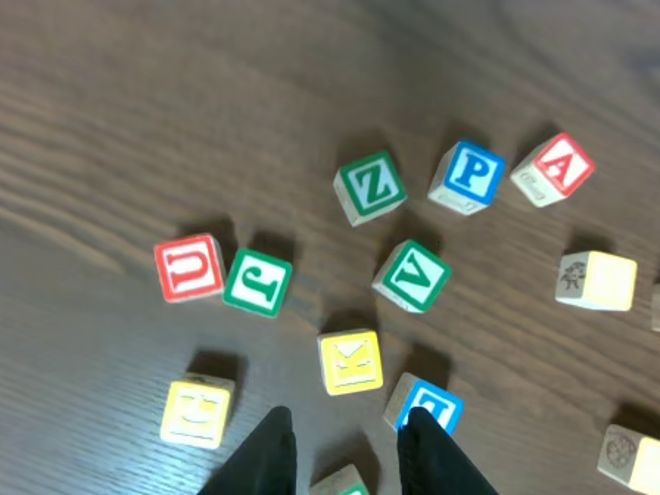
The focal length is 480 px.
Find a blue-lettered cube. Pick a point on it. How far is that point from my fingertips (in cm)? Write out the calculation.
Where the fingertips would meet: at (338, 434), depth: about 9.5 cm
Blue-lettered cube: at (463, 190), depth: about 26.9 cm
Ahead = object depth - fingertip depth = 26.9 - 9.5 = 17.4 cm
Right of the fingertips: about 6.8 cm
Down from the fingertips: about -7.6 cm
Straight-line distance = sqrt(ahead^2 + right^2 + down^2) = sqrt(17.4^2 + 6.8^2 + (-7.6)^2) = 20.2 cm
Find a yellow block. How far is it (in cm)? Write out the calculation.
Pixel: (351, 366)
Edge pixels: (321, 366), (381, 358)
Size in the image = sqrt((381 - 321)^2 + (366 - 358)^2) = 61 px
Physical size: about 3.2 cm
Depth = focal length * physical size / size in the image = 480 * 3.2 / 61 = 25.2 cm
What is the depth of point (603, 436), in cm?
30.0
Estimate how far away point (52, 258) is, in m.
0.269
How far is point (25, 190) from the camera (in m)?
0.270
